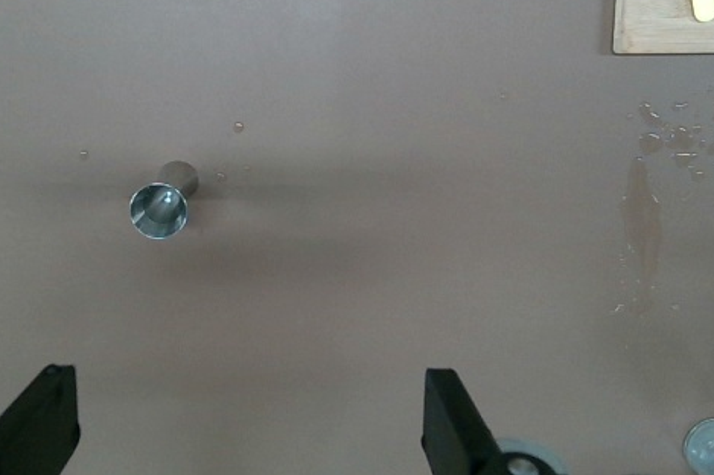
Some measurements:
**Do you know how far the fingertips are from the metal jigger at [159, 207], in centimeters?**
37.1 centimeters

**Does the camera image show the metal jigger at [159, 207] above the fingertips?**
yes

